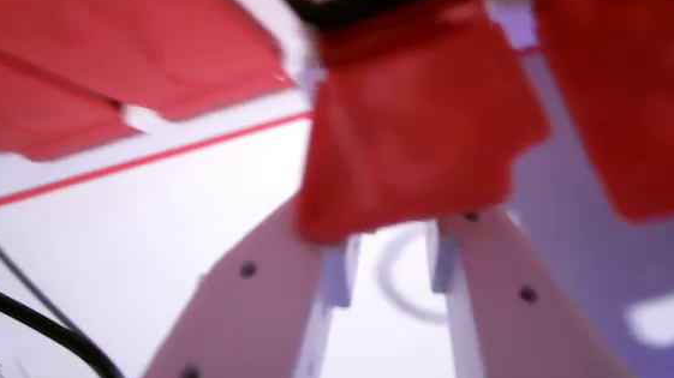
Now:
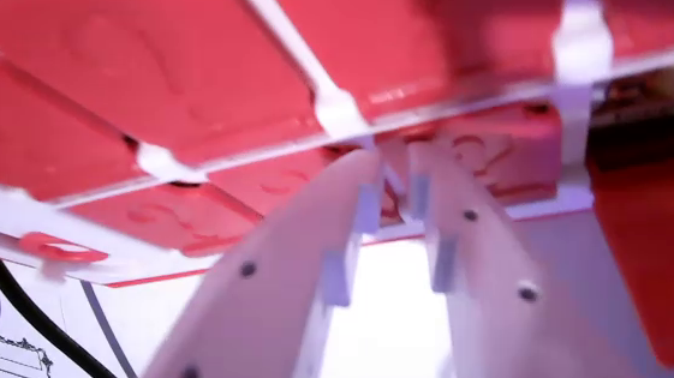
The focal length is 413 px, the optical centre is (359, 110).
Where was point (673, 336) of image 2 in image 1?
[638, 183]
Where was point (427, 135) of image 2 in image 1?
moved
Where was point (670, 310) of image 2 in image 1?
[635, 149]
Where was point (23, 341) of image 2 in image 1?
out of view
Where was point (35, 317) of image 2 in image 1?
out of view
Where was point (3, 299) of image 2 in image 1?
out of view
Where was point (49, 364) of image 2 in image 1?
out of view
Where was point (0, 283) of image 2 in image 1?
out of view
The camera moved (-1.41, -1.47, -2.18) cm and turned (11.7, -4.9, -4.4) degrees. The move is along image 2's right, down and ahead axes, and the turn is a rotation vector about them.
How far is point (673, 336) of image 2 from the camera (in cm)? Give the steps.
Match in image 1: (638, 183)
Lens distortion: small
Without the rotation = (638, 183) rotated by (-11.7, 4.9, 4.4) degrees = (704, 309)
Disparity in x = 704 - 673 = 31 px
Pixels from centre = 704 - 359 = 345 px
Depth = (focal length * move right - pixels from centre * move ahead) / disparity = (413 * (-1.41) - 345 * (-2.18)) / 31 = (-582.33 - (-752.1)) / 31 = 169.77 / 31 = 5.5 cm
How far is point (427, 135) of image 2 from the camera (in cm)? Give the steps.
Match in image 1: it moved, so can't triangulate
Depth by eye ~ 6.3 cm
